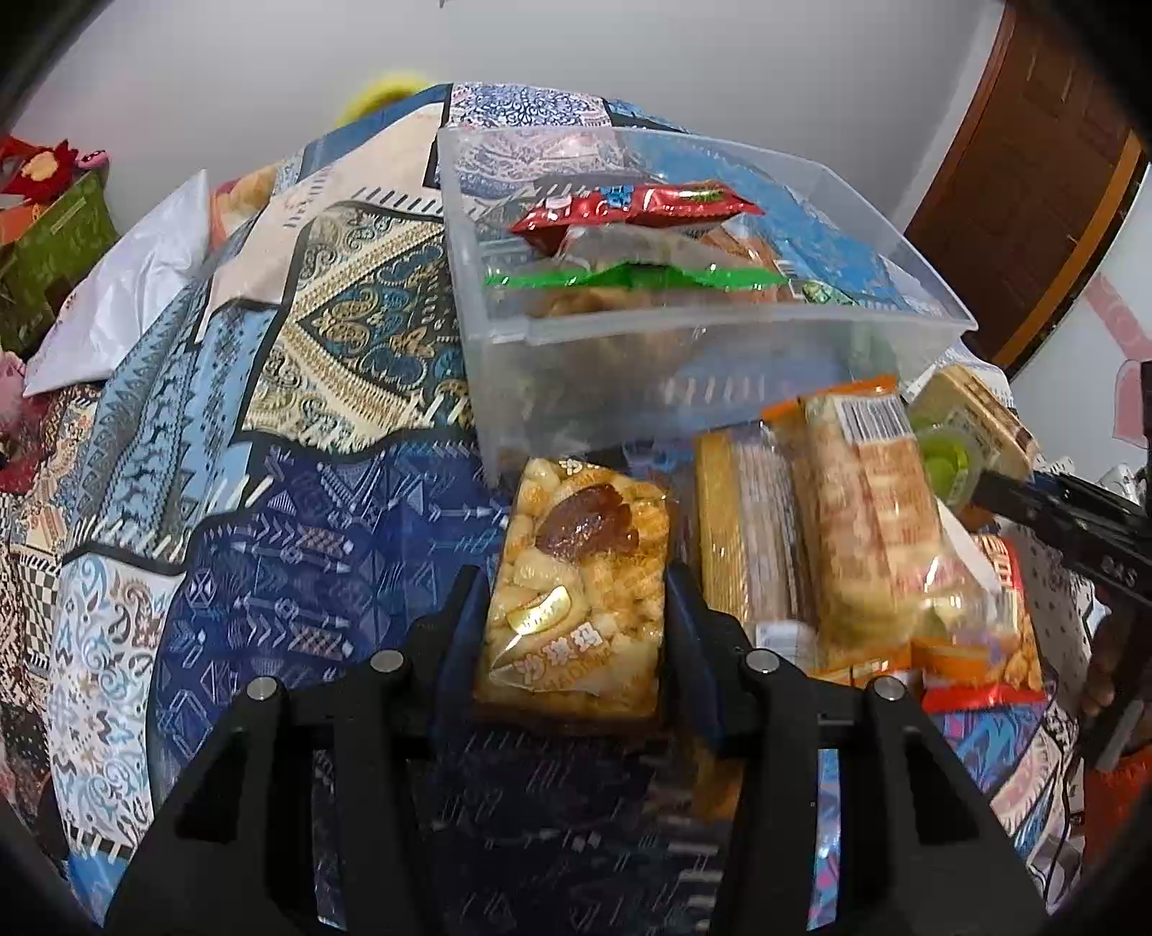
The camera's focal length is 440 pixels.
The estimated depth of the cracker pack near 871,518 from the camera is 9.3 cm.
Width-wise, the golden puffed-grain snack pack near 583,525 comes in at 3.8 cm.
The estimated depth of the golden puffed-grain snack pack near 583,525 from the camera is 10.2 cm.
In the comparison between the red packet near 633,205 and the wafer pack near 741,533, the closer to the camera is the wafer pack.
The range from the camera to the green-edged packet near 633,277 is 10.9 cm.
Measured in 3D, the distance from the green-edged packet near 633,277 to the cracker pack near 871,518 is 8.8 cm.
